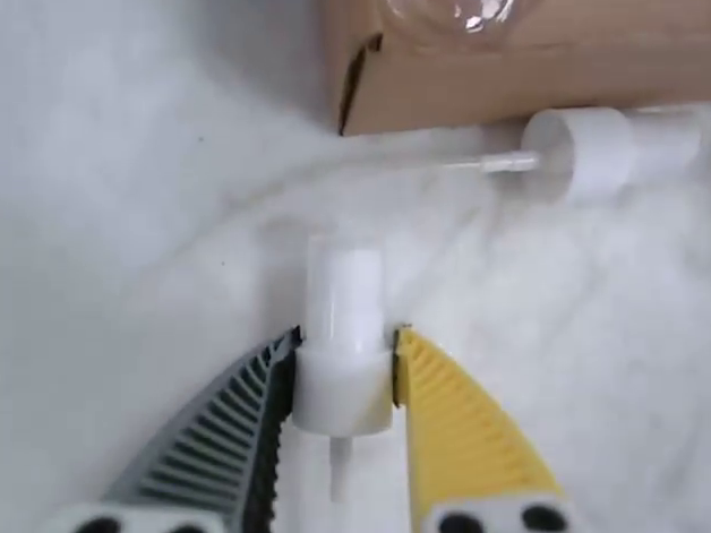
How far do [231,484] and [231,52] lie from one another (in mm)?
110

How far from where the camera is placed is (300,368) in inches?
4.67

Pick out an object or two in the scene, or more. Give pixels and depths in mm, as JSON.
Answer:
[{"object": "brown box", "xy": [538, 74], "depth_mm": 108}]

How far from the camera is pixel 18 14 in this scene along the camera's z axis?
0.134 meters

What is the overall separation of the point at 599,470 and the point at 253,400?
0.324ft

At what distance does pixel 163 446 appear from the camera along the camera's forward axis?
92 mm

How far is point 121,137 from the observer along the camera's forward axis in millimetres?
134

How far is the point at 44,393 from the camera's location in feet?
0.413

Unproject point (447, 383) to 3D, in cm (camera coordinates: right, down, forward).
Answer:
(2.0, 2.5, 10.9)

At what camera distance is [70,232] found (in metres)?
0.130

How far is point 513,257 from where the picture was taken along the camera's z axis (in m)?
0.142

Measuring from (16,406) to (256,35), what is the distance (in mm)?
113

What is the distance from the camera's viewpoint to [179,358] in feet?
0.425

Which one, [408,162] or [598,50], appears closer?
[598,50]

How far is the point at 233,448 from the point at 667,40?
11.2 cm

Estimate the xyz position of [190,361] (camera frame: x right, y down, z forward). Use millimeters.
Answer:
(-42, 24, 129)

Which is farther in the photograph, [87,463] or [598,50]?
[87,463]

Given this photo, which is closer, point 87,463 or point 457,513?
point 457,513
